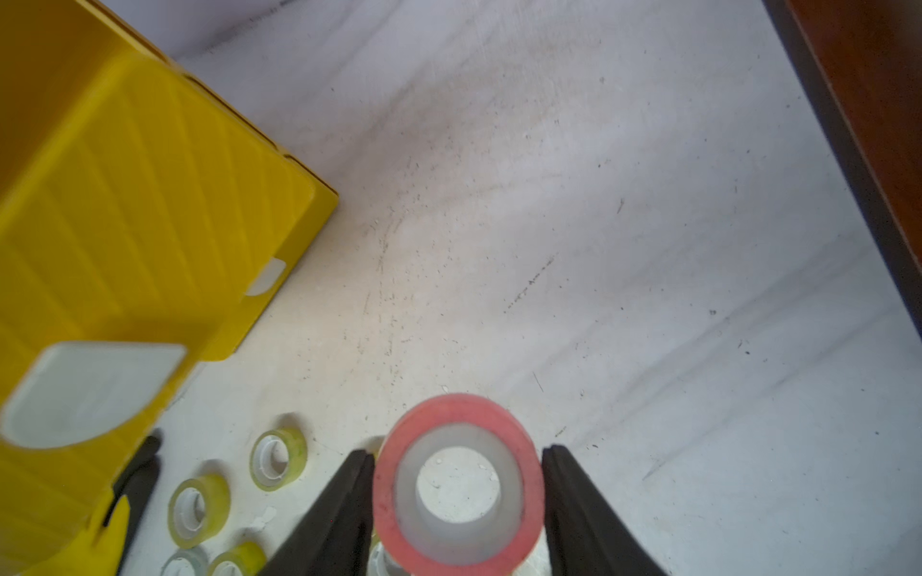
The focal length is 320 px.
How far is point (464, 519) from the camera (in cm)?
22.8
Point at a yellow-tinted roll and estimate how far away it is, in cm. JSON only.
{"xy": [245, 557], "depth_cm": 25.5}
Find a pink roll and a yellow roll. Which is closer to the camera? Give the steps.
Pink roll: at (481, 546), depth ≈ 8.4 cm
Yellow roll: at (200, 502), depth ≈ 28.8 cm
Comparison: 8.4 < 28.8
Closer to the camera: pink roll
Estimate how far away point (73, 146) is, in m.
0.070
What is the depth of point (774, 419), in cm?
19.3
